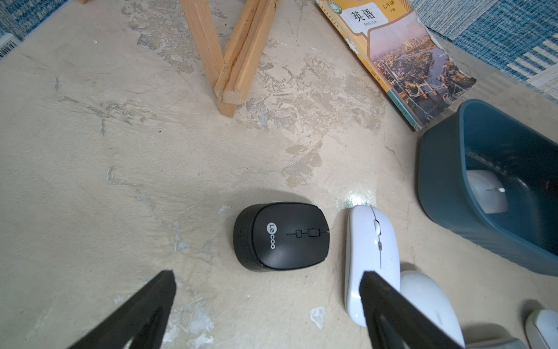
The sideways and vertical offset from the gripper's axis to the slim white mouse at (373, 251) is 10.3 cm to the right and 6.9 cm down.
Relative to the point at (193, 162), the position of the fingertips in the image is lower.
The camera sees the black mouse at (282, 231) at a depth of 17.2 cm.
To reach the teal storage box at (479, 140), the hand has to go right.
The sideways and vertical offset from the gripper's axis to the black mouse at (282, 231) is 1.0 cm to the right and 3.6 cm down.
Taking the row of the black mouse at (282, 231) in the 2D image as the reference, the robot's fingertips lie below it.
